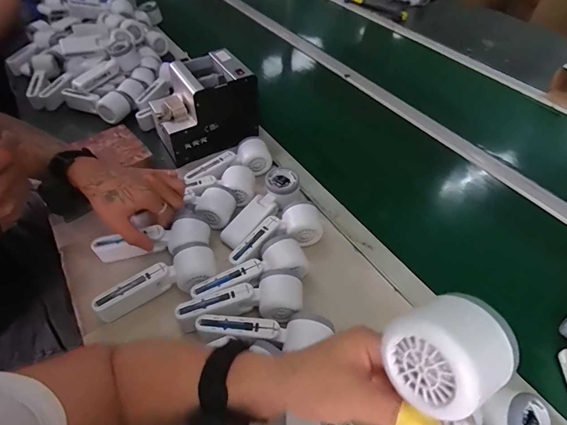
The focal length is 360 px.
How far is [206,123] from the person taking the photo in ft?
2.091

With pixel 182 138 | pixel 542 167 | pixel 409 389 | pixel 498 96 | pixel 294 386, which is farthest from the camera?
pixel 542 167

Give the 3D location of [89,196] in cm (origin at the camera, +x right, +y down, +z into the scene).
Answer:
(-26.3, -2.2, 47.0)

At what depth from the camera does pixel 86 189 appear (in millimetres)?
465

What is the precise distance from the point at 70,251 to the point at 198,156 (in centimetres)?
28.1

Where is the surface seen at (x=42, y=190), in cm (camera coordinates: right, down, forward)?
(-35.6, -3.2, 50.6)

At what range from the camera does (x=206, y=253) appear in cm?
50.1

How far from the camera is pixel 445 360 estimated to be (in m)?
0.198

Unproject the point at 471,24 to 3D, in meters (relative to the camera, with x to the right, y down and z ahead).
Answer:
(0.940, -0.951, 1.856)

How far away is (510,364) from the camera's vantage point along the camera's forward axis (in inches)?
8.25

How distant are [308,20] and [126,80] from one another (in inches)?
39.31

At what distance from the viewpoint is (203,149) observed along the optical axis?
0.679 meters

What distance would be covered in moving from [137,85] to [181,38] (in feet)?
1.519

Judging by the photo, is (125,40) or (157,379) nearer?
(157,379)

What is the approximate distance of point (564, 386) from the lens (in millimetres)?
459

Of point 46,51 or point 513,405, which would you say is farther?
point 46,51

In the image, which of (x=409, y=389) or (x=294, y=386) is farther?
(x=294, y=386)

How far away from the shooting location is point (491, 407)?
0.390 meters

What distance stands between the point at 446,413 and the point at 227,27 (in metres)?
1.335

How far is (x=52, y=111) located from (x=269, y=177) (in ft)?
1.651

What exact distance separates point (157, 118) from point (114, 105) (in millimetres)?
128

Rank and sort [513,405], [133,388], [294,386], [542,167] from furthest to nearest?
1. [542,167]
2. [513,405]
3. [133,388]
4. [294,386]

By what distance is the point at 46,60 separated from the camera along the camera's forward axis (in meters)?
0.760
